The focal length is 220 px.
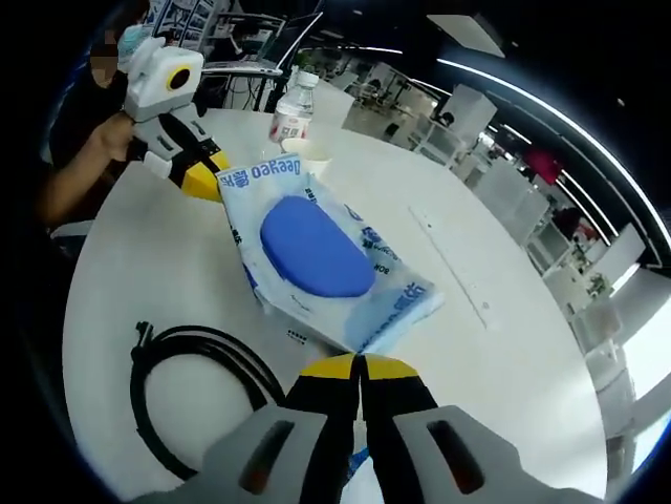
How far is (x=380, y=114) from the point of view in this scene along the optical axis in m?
3.999

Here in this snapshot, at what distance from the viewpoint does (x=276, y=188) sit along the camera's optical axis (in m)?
0.189

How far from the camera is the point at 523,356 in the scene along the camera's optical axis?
0.997 ft

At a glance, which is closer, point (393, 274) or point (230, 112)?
point (393, 274)

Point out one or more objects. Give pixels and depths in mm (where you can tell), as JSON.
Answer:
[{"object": "clear water bottle", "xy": [294, 105]}, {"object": "paper cup", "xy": [309, 155]}, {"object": "white round table", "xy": [502, 347], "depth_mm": 297}, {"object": "coiled black cable", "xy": [200, 389]}]

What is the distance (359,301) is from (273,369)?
0.309ft

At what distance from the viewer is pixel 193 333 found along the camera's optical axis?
0.142m

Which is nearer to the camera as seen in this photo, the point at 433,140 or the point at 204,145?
the point at 204,145

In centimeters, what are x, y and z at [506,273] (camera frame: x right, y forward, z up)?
(40.1, 49.0, -4.6)

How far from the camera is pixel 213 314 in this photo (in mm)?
166

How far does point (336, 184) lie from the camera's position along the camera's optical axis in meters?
0.400

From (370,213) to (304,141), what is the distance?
6.54 inches

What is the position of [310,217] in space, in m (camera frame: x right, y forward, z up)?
(-0.038, 0.189, 0.033)

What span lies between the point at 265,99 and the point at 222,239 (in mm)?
1896

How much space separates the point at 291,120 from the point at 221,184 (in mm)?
168

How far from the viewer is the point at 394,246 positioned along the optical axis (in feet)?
1.133

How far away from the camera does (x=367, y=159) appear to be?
1.866 ft

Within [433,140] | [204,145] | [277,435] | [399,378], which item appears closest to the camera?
[277,435]
